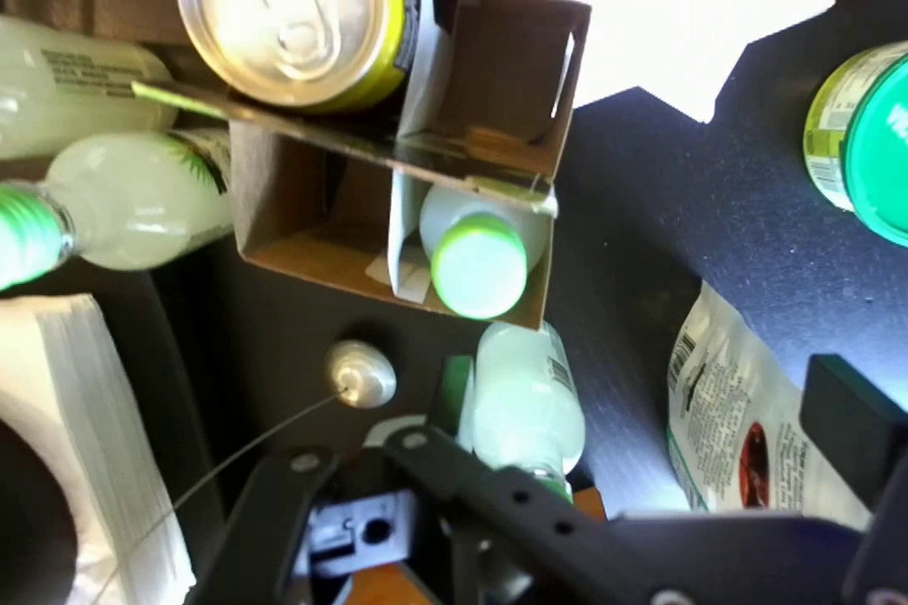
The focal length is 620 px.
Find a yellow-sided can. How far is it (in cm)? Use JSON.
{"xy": [291, 50], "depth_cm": 16.7}
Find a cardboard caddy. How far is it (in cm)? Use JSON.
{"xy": [266, 197], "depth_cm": 23.2}
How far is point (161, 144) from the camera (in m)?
0.232
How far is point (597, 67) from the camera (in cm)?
30.6
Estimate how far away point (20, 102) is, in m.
0.206
